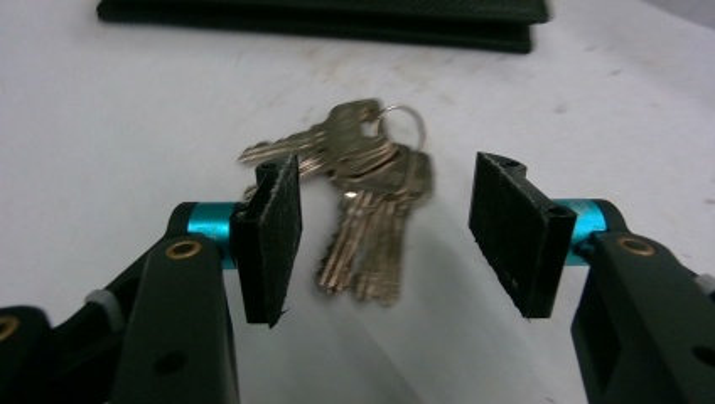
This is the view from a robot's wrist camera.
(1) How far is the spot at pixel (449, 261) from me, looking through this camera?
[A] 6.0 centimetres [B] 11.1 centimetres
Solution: [B]
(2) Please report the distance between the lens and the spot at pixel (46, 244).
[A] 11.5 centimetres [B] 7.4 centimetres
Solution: [A]
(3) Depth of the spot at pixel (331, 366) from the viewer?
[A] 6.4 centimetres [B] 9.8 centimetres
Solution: [B]
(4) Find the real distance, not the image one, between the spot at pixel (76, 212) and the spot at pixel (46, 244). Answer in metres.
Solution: 0.013 metres.
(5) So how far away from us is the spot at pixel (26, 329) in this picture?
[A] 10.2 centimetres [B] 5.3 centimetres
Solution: [B]
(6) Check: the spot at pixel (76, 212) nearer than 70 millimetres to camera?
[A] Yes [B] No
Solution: [B]
